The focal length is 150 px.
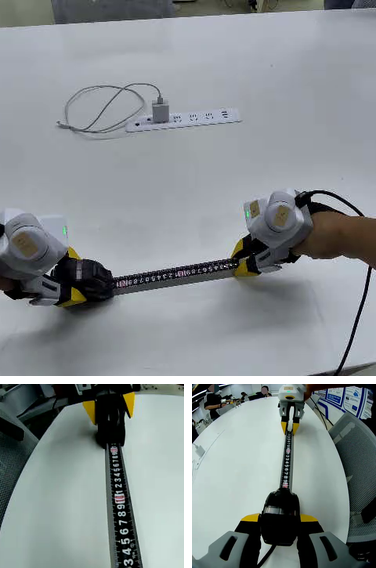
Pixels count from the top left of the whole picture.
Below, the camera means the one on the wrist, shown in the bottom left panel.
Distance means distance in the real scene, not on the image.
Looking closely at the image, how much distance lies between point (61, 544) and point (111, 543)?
5.2 centimetres

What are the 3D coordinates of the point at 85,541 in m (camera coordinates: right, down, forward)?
(-0.009, 0.063, 0.140)

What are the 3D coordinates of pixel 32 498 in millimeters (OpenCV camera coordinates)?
(-85, 27, 205)

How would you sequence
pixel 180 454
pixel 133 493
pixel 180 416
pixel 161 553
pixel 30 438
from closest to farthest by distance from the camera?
pixel 161 553, pixel 133 493, pixel 180 454, pixel 180 416, pixel 30 438

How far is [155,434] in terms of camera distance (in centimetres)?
24.4

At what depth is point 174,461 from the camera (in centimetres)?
18.8

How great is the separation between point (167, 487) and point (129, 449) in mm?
88

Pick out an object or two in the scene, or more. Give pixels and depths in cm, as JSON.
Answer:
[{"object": "blade", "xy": [122, 526], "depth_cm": 13.8}]

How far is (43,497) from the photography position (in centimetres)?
20.0

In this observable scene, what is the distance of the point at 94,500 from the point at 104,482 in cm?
2.9

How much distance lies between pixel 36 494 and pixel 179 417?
0.313 m

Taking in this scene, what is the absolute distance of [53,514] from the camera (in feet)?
0.574

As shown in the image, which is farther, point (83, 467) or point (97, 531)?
point (83, 467)

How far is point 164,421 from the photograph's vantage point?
27.6cm

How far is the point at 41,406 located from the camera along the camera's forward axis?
3.616 feet

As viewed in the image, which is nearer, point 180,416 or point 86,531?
point 86,531

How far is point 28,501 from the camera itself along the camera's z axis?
0.205 metres

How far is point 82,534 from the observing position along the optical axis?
0.147 m
